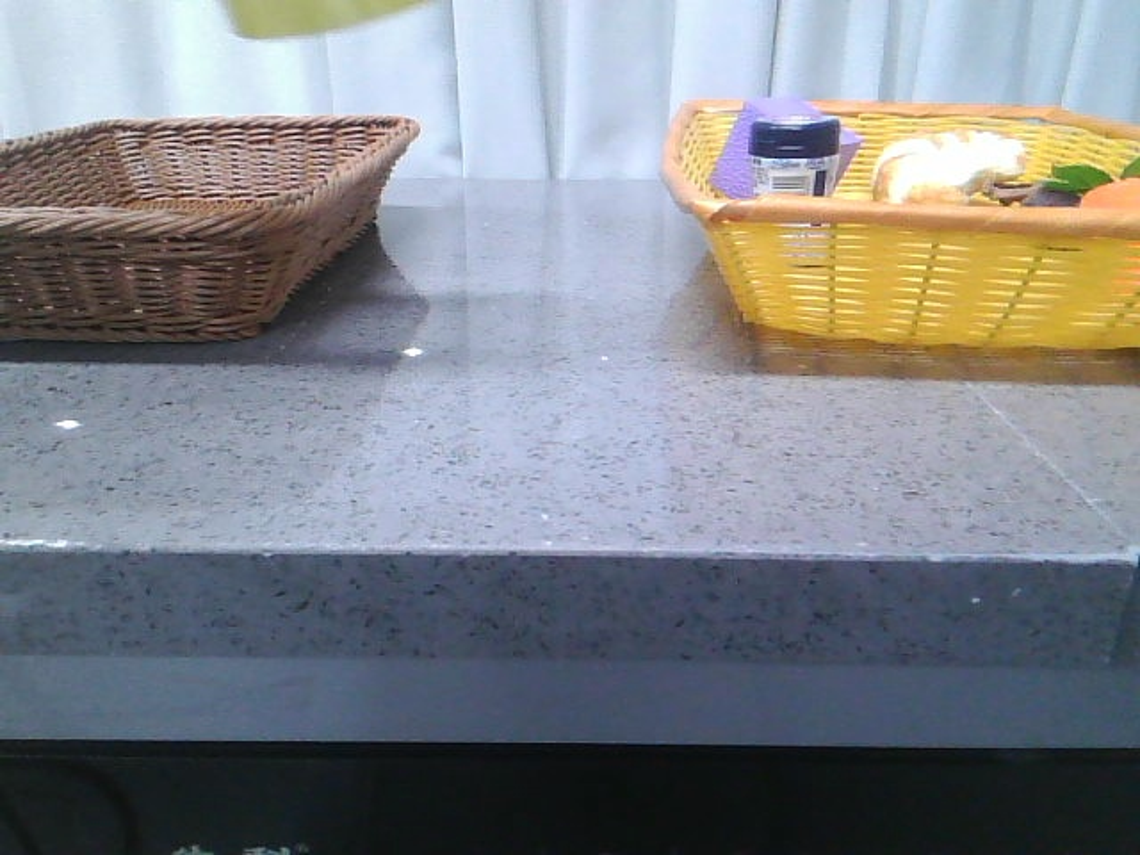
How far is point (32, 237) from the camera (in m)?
0.35
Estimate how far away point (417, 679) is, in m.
0.29
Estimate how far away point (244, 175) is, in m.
0.66
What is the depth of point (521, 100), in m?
0.80
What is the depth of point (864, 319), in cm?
36.6
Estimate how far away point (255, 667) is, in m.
0.29
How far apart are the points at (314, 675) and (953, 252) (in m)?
0.28
